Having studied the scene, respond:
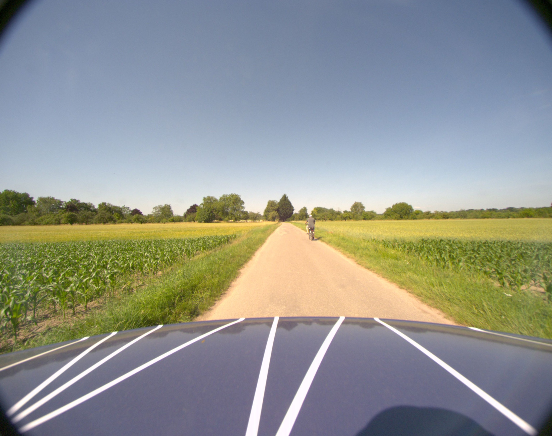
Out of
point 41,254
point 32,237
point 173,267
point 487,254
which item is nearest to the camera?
point 173,267

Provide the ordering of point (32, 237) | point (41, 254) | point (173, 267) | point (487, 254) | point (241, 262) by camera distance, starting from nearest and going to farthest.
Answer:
1. point (241, 262)
2. point (173, 267)
3. point (487, 254)
4. point (41, 254)
5. point (32, 237)

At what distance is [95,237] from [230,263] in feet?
80.4

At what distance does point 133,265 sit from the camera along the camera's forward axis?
6518 millimetres

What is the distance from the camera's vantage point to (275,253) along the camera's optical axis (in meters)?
9.34

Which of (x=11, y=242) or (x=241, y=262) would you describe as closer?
(x=241, y=262)

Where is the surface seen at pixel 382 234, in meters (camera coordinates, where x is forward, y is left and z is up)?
(16.71, -9.11, -1.20)

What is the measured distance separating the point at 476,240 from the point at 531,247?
11.6ft

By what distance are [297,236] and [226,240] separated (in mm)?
6601

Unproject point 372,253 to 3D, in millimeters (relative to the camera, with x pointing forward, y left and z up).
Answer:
(7625, -3763, -1294)

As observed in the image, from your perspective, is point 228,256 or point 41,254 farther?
point 41,254

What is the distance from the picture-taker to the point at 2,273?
6.89 metres

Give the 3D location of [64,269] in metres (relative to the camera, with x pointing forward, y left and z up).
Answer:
(6.99, 7.65, -1.77)

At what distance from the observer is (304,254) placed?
8.64 m

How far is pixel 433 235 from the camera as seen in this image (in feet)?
47.7

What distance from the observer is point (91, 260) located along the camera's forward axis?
8.56m

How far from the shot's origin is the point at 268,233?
61.9 feet

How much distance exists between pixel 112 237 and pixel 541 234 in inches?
1645

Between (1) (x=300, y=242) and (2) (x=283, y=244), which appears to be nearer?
(2) (x=283, y=244)

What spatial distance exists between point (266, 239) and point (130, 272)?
962 centimetres

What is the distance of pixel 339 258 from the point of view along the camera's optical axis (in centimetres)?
800

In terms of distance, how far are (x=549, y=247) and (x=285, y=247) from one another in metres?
16.5

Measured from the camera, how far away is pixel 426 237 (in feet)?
47.1
